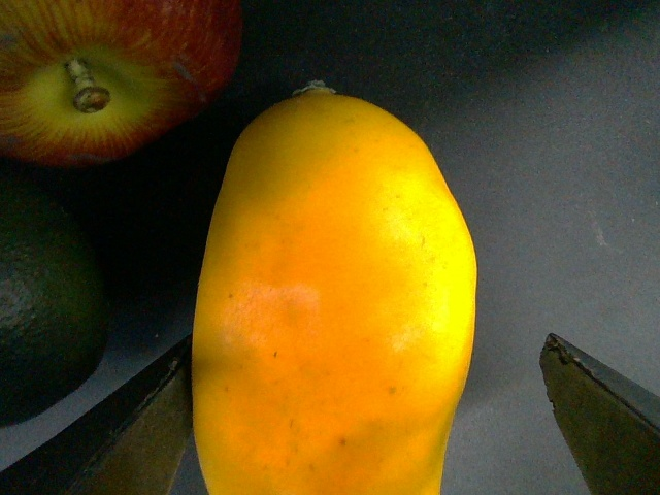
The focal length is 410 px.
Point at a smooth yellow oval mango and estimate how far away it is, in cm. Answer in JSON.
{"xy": [331, 309], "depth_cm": 7.4}
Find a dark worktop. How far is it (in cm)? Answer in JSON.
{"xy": [579, 155], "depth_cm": 13.7}
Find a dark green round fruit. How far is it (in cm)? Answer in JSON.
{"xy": [41, 299], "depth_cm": 8.7}
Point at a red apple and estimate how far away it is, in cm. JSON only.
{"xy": [112, 72], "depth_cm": 8.1}
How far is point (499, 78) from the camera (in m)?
0.133
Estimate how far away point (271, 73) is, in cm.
12.4
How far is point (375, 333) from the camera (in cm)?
7.4
